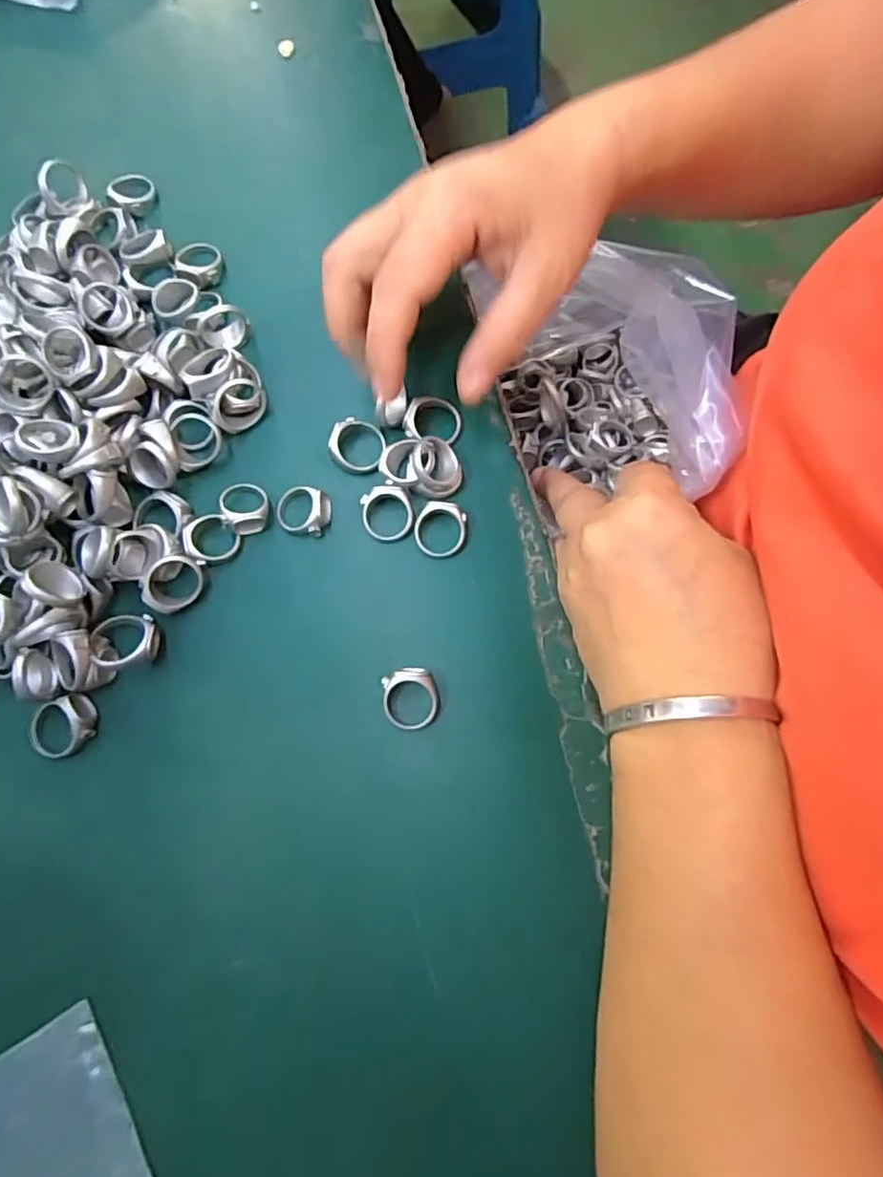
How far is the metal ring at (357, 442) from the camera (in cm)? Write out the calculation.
Opposite edges: (327, 445), (387, 445)
True size ≈ 2.7 cm
Apparent size = 387 - 327 = 60 px
Focal length ≈ 620 px
Distance from the camera = focal length * true size / apparent size = 620 * 2.7 / 60 = 27.9 cm
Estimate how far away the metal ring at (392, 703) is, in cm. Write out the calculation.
Opposite edges: (412, 666), (412, 732)
True size ≈ 2.6 cm
Apparent size = 732 - 666 = 66 px
Distance from the camera = focal length * true size / apparent size = 620 * 2.6 / 66 = 24.4 cm
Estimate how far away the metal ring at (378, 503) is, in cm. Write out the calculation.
Opposite edges: (387, 484), (387, 543)
True size ≈ 2.6 cm
Apparent size = 543 - 484 = 59 px
Distance from the camera = focal length * true size / apparent size = 620 * 2.6 / 59 = 27.3 cm
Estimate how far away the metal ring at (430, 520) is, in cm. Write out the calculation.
Opposite edges: (440, 500), (440, 559)
True size ≈ 2.5 cm
Apparent size = 559 - 500 = 59 px
Distance from the camera = focal length * true size / apparent size = 620 * 2.5 / 59 = 26.3 cm
